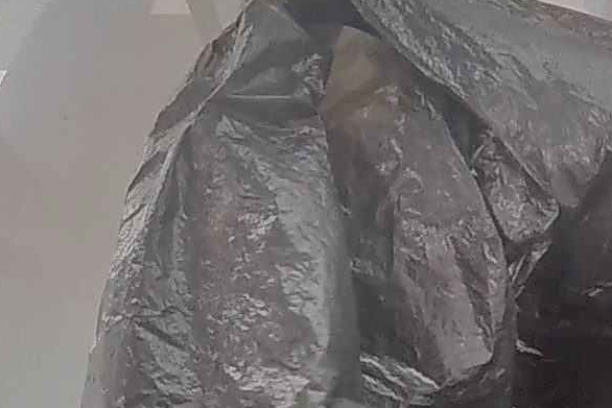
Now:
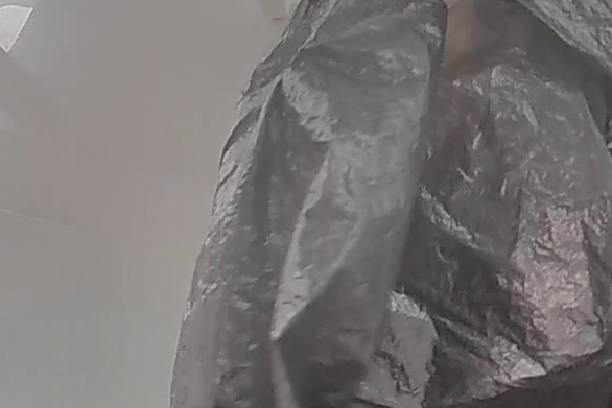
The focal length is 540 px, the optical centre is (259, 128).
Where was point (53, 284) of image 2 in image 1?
[8, 340]
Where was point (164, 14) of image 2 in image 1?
[122, 77]
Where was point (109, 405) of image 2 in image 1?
out of view
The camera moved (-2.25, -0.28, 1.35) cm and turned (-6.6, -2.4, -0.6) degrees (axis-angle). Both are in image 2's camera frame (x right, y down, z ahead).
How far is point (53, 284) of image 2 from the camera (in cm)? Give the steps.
Same point in image 1: (8, 340)
Lens distortion: too large to triangulate
Depth by eye ≈ 40.2 cm
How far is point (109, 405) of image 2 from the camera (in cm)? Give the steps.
Same point in image 1: out of view, so can't triangulate
Depth by eye ≈ 34.4 cm
